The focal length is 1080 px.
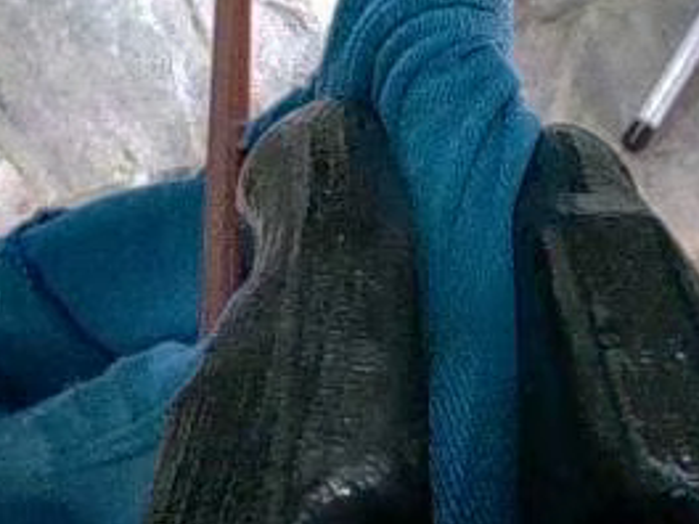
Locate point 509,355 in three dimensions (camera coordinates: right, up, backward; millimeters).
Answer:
(11, -6, -72)

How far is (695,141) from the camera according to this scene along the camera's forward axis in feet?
3.584

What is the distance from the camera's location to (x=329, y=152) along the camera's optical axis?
78 millimetres

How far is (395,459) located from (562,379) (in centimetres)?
1.2

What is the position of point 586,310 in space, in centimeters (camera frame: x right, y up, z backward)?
(1.4, -0.3, -6.5)

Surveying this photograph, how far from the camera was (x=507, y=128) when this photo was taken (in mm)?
80

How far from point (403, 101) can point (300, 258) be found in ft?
0.066

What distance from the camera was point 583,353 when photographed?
63mm

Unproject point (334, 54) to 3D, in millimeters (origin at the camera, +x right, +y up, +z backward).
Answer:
(-1, 18, -90)

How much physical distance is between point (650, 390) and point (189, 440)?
0.085 feet

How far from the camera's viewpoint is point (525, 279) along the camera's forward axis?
0.071m

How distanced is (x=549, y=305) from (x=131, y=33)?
88.2 centimetres

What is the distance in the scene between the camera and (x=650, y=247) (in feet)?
0.231

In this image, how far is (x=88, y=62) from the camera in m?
0.887

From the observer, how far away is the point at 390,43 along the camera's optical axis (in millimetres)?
85

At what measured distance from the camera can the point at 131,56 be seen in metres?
0.900
